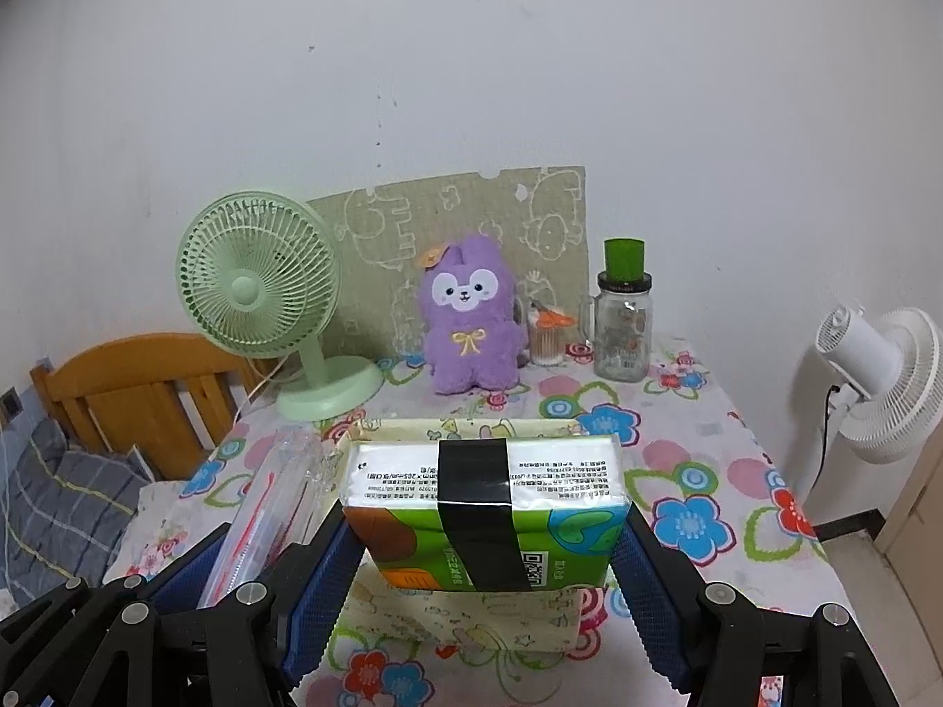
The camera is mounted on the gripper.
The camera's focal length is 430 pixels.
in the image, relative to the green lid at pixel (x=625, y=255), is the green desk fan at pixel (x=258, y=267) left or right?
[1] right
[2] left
[2]
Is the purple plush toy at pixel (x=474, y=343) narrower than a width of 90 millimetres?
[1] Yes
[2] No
[2]
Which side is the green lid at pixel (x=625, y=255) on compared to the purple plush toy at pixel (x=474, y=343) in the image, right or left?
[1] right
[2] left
[1]
